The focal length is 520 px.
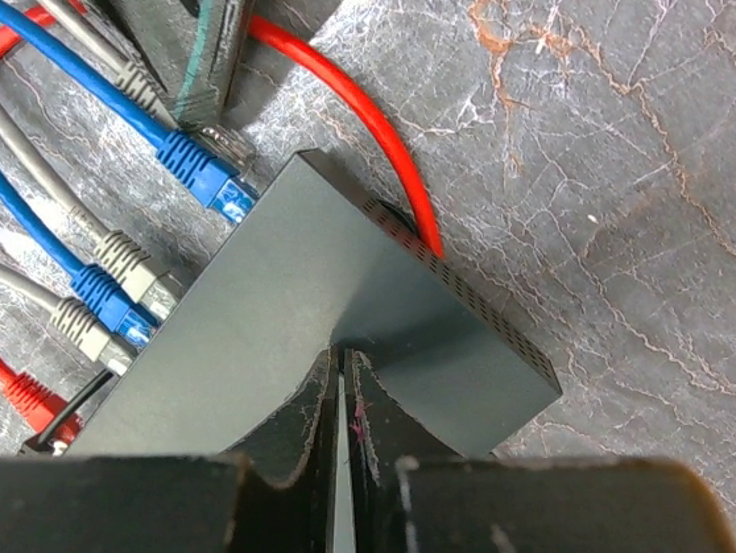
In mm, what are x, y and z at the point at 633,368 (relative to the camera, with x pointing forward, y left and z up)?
(175, -90, -31)

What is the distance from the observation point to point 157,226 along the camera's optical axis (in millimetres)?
183

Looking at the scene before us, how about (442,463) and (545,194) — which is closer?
(442,463)

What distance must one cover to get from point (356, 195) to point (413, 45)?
0.048m

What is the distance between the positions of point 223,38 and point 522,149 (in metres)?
0.091

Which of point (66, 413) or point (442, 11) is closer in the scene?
point (442, 11)

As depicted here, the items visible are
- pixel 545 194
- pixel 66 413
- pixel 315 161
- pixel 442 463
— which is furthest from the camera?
pixel 66 413

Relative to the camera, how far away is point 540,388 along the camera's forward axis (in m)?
0.147

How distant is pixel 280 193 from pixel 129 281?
65 mm

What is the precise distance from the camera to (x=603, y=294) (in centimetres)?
16.9

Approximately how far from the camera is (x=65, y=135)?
177 millimetres

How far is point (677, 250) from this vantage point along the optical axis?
161mm

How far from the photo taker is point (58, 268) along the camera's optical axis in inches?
7.63

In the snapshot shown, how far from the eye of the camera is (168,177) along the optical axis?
177 mm

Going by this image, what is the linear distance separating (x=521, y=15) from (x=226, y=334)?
0.411 ft

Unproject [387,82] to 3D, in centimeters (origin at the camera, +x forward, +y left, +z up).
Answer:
(15.8, -0.6, 5.9)

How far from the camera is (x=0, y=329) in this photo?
20.7cm

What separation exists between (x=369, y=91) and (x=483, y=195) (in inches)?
1.88

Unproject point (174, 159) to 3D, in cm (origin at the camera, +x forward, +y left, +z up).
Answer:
(15.2, 5.8, 3.5)

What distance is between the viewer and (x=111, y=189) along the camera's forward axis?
181mm

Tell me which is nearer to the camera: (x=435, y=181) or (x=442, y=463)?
(x=442, y=463)

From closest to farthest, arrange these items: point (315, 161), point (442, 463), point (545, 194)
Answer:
point (442, 463) → point (315, 161) → point (545, 194)

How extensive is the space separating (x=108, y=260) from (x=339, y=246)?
0.081 metres
